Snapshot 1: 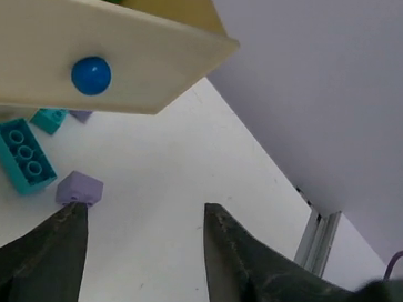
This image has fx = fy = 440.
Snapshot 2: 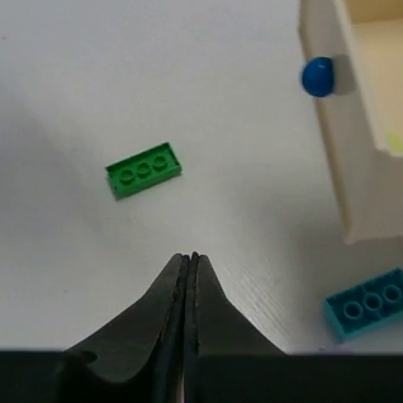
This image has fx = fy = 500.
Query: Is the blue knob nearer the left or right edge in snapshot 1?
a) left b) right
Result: a
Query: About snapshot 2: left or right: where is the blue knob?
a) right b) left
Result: a
